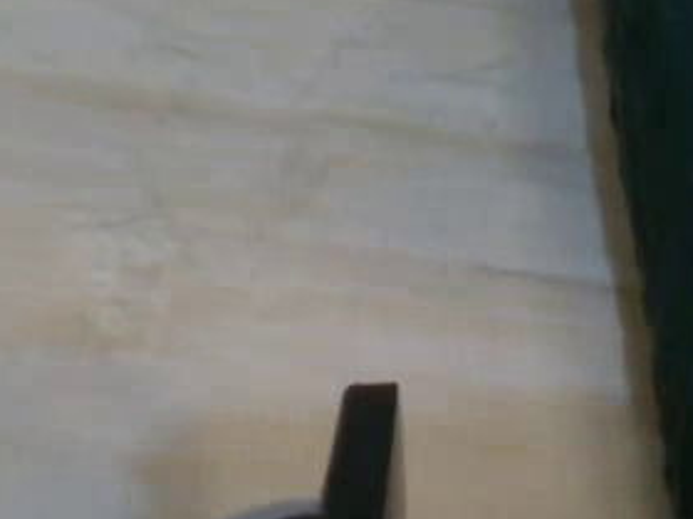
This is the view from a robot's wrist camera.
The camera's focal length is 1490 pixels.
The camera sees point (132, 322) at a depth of 281 mm.
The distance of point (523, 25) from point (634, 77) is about 35 mm.
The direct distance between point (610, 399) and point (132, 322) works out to 89 mm.
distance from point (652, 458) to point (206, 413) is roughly 81 mm
